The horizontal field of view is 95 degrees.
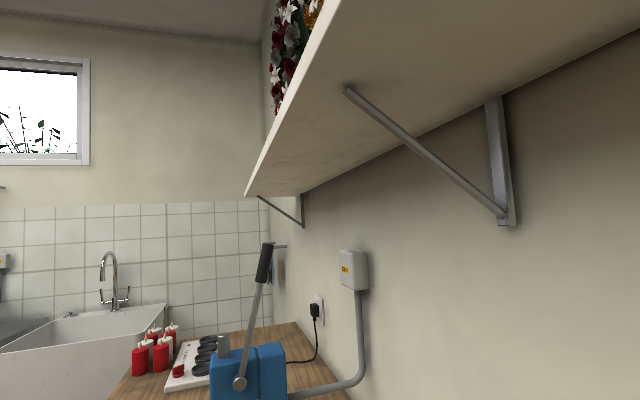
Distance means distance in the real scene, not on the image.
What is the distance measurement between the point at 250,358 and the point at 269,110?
5.575ft

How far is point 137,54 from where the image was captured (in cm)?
198.6

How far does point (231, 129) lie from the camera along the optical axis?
83.54 inches

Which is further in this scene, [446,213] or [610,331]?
[446,213]

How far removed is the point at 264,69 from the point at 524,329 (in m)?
2.22

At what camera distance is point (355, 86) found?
271 millimetres

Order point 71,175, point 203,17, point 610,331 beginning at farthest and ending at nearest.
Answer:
point 203,17 > point 71,175 > point 610,331

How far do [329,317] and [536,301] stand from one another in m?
0.69

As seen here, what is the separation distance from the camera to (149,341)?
3.329 feet

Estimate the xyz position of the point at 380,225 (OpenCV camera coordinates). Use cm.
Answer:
(11.9, 5.0, 57.8)

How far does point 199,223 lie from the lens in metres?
2.00

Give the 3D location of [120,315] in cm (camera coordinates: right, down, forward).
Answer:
(-116.4, 67.4, 171.6)

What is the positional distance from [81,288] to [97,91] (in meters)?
1.24

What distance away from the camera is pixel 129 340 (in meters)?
1.31

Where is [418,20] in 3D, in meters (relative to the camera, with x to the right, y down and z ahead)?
(0.062, -0.113, 0.186)

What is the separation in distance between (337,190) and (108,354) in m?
1.30

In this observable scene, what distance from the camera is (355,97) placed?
0.27 meters

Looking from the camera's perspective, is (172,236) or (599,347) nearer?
(599,347)

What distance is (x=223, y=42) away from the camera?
2.17 meters

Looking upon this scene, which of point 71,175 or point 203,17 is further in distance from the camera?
point 203,17

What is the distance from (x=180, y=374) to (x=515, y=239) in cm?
94.7

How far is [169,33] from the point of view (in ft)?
6.76

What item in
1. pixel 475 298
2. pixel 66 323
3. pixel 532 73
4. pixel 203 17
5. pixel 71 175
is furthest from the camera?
pixel 203 17
